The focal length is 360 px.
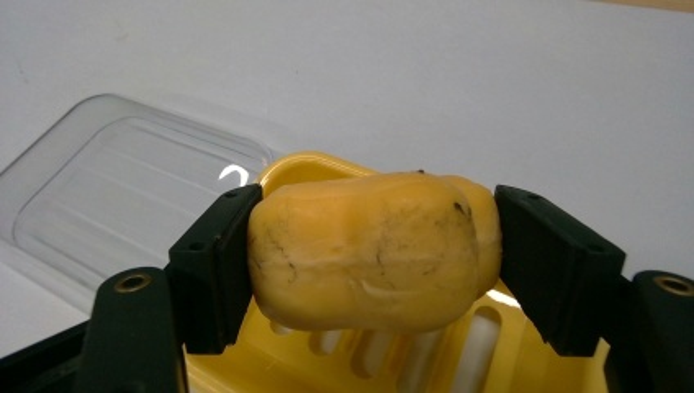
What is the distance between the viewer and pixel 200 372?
0.103m

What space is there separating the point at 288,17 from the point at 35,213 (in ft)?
0.650

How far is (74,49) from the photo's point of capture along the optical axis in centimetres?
26.0

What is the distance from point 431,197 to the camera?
2.89 inches

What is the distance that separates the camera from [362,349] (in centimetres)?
13.2

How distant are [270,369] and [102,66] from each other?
0.243 meters

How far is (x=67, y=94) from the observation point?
23.5 centimetres

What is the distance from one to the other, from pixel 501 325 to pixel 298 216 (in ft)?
0.318

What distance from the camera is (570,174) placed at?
0.560ft

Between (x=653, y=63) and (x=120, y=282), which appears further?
(x=653, y=63)

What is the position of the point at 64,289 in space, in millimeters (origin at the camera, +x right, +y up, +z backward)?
(-131, -43, -164)

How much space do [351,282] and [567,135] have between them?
0.540 ft

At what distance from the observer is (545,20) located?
0.230 m

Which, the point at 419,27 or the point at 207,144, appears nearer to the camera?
the point at 207,144

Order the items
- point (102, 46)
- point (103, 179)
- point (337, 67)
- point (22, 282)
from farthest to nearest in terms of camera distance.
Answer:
point (102, 46), point (337, 67), point (103, 179), point (22, 282)

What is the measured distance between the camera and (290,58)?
23.3 cm

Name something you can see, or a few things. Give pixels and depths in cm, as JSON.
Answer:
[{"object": "lid", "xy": [123, 192], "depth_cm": 19.0}, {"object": "yellow slotted tray", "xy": [305, 166], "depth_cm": 14.4}]

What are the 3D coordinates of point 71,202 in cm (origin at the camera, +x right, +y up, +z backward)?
(-14.8, -0.3, -19.0)
